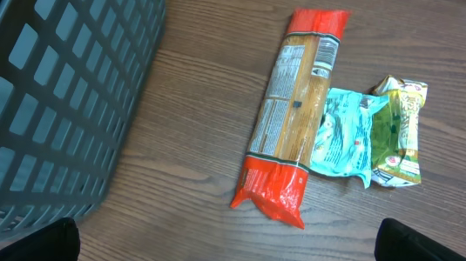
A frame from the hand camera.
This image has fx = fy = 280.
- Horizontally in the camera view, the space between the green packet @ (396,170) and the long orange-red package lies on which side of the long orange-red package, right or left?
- Right
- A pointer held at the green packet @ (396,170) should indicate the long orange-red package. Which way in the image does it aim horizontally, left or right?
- Left
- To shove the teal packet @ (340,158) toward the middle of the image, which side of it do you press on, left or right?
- Right
